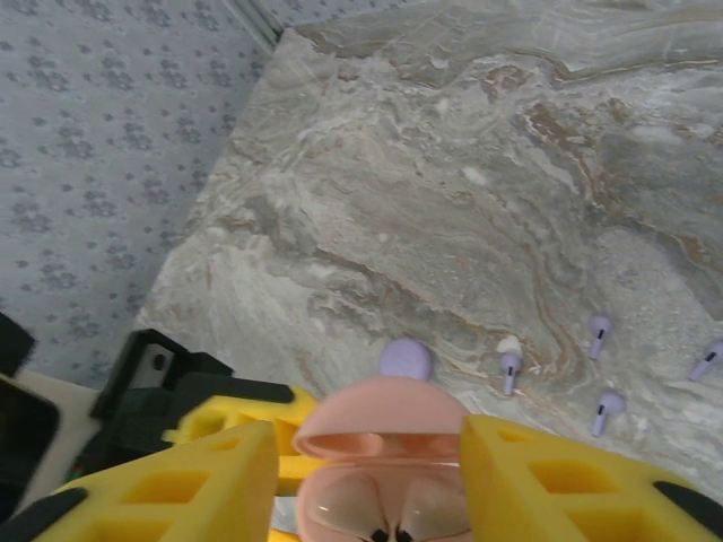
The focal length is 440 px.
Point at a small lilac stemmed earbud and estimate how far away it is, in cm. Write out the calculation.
Pixel: (601, 326)
Edges: (600, 315), (600, 350)
Apparent size = 350 − 315 = 35 px
Real size ≈ 2.7 cm
Distance = focal length × real size / apparent size = 440 × 2.7 / 35 = 33.9 cm
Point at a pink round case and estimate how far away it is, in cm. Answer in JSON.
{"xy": [388, 429], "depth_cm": 9.8}
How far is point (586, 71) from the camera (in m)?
0.43
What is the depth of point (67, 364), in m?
0.65
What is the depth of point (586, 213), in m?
0.38
